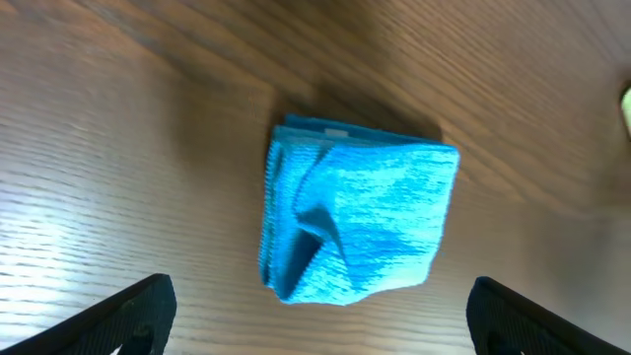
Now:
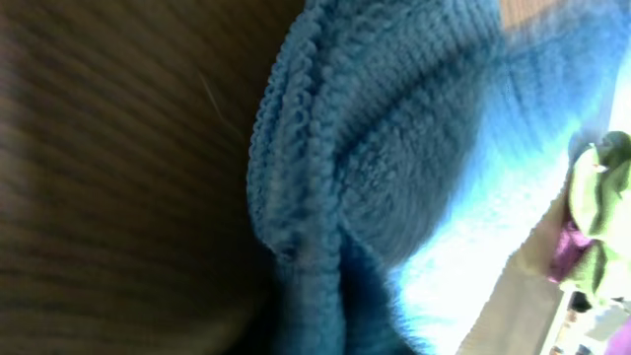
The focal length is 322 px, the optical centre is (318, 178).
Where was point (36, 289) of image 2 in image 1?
[227, 245]
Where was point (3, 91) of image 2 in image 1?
[211, 198]
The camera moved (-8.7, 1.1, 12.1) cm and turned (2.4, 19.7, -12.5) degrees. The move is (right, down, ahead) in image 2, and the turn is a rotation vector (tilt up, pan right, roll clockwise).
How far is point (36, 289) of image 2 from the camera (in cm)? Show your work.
Same point in image 1: (227, 245)
Lens distortion: small
With the camera's turn undone = (227, 245) rotated by (-2.4, -19.7, 12.5) degrees = (70, 234)
Disparity in y = 234 - 289 = -55 px
Pixels from centre = 234 - 178 = 56 px
Depth = (focal length * move down - pixels from centre * move ahead) / disparity = (322 * 1.1 - 56 * 12.1) / (-55) = (354.2 - 677.6) / (-55) = -323.4 / (-55) = 5.9 cm
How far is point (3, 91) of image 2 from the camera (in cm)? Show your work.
Same point in image 1: (211, 198)
Lens distortion: small
With the camera's turn undone = (211, 198) rotated by (-2.4, -19.7, 12.5) degrees = (62, 175)
Disparity in y = 175 - 91 = 84 px
Pixels from centre = 175 - 178 = -3 px
Depth = (focal length * move down - pixels from centre * move ahead) / disparity = (322 * 1.1 - (-3) * 12.1) / 84 = (354.2 - (-36.3)) / 84 = 390.5 / 84 = 4.6 cm
